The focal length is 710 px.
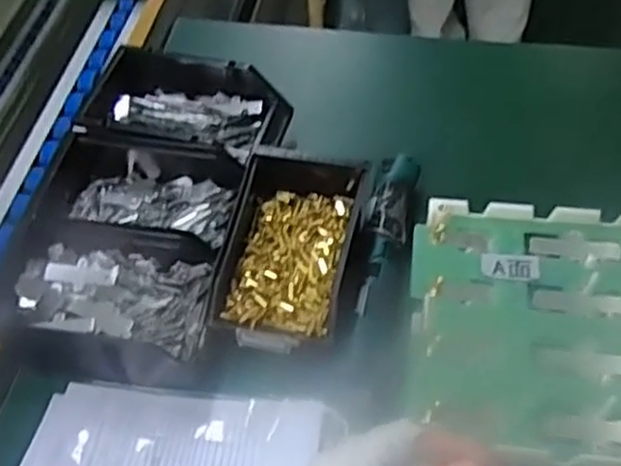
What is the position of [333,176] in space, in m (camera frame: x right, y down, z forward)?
(0.020, -0.049, 0.640)

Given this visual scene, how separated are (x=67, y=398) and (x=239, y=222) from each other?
0.642 feet

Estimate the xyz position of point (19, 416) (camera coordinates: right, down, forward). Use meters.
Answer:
(-0.237, 0.150, 0.562)

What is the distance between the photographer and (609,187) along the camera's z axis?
1863 millimetres

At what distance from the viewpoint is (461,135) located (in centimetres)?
188.7

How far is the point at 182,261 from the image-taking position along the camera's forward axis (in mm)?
578

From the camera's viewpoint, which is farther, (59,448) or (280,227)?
(280,227)

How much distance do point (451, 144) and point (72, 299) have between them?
56.24 inches

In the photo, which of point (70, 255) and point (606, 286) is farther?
point (70, 255)

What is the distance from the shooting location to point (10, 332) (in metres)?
0.560

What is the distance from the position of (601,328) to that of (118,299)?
37.3 cm

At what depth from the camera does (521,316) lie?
16.92 inches

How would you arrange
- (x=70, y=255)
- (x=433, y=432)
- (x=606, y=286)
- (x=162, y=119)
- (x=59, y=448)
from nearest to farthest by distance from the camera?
1. (x=433, y=432)
2. (x=606, y=286)
3. (x=59, y=448)
4. (x=70, y=255)
5. (x=162, y=119)

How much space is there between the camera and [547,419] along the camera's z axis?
383 millimetres

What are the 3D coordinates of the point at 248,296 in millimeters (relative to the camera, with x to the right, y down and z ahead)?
(-51, 53, 573)

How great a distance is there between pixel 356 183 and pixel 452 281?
0.207 meters

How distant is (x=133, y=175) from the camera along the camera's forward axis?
0.665 meters

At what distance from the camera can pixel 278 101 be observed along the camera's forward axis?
717 mm

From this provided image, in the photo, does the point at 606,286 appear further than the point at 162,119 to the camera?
No

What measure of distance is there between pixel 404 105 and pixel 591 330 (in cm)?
136.0

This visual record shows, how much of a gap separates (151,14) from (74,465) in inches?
20.34

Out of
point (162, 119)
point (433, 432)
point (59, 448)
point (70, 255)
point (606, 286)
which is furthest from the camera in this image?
point (162, 119)

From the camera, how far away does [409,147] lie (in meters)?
1.791
